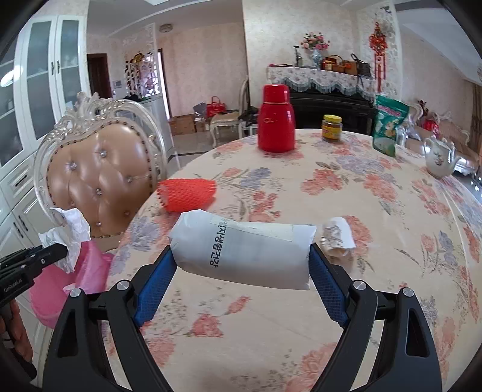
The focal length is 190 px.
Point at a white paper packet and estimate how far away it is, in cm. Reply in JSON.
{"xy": [244, 253], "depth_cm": 10.3}
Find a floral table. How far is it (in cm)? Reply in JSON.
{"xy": [377, 196], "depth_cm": 38.9}
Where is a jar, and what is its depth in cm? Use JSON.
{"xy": [331, 128], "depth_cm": 66.5}
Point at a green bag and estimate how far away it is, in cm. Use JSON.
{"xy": [389, 128], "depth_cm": 54.1}
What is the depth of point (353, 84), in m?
1.82
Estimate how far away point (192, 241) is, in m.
0.11
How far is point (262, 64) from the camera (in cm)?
208.7
